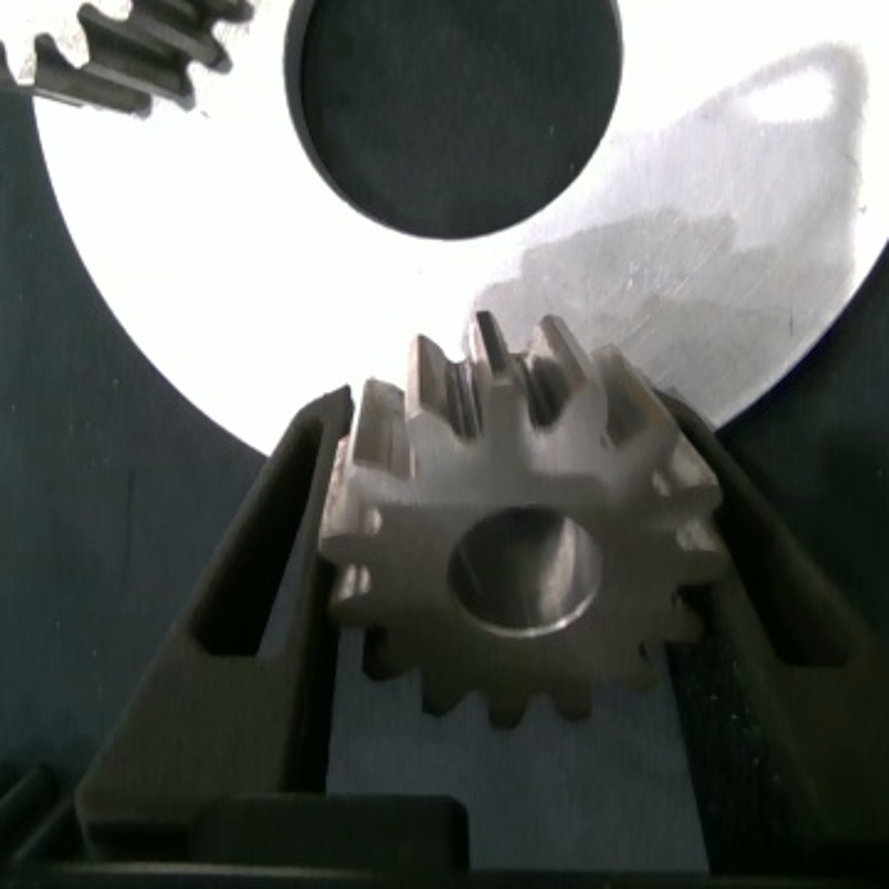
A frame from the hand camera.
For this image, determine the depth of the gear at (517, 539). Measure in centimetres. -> Depth: 8.8cm.
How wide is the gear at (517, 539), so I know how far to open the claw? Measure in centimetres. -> I'd estimate 3.8cm.
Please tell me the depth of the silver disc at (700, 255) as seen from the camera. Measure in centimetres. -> About 11.5cm.
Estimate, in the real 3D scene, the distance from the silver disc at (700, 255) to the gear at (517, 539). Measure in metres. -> 0.055m
